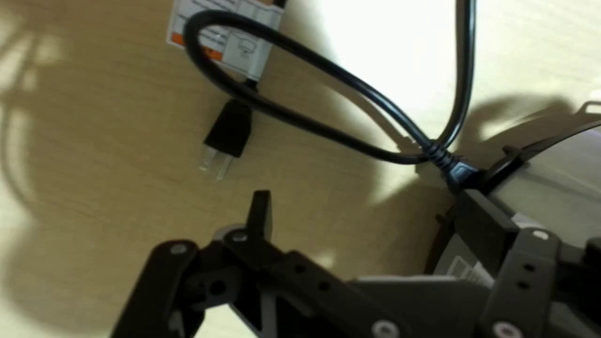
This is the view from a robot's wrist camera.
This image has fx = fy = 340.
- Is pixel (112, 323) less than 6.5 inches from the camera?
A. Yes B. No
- B
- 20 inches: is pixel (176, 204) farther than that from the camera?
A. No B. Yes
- A
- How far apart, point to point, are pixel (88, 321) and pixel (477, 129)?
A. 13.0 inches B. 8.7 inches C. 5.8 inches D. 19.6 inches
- A
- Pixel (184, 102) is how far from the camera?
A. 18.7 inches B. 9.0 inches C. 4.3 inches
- B
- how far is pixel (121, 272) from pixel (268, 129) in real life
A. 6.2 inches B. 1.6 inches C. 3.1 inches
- A
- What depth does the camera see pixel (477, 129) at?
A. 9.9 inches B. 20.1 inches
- A
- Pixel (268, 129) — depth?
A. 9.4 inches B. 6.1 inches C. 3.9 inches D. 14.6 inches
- A
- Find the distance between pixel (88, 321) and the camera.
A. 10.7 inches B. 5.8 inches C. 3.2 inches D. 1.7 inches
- A
